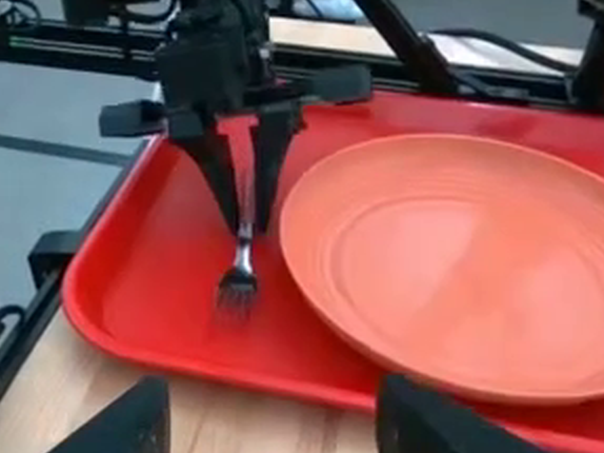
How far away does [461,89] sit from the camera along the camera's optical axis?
0.632 meters

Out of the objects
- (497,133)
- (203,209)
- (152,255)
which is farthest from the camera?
(497,133)

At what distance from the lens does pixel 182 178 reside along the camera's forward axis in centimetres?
52.8

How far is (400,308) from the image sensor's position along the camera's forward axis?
417mm

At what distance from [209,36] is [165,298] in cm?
15.7

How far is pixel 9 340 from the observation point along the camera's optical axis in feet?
1.261

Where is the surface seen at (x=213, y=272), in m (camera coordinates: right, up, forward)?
(-0.059, -0.031, 0.443)

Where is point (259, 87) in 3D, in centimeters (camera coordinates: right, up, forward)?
(-2.7, 8.3, 42.0)

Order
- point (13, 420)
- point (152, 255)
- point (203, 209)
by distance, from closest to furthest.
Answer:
point (13, 420) → point (152, 255) → point (203, 209)

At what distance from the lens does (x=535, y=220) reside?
1.607ft

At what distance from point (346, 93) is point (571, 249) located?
18.0 centimetres

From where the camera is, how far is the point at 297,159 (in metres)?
0.556

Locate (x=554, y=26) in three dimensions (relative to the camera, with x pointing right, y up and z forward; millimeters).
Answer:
(977, 781, 2932)

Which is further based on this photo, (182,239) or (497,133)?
(497,133)

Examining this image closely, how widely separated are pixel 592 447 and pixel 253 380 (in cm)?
16.5

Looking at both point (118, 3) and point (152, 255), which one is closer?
point (118, 3)

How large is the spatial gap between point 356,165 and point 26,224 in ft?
4.868

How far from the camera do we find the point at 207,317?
16.15 inches

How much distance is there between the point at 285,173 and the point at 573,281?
0.215 m

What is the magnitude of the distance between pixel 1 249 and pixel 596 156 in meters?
1.478

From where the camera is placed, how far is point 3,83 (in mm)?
2408

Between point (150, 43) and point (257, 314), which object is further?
point (150, 43)

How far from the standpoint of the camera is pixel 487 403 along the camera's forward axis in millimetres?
366
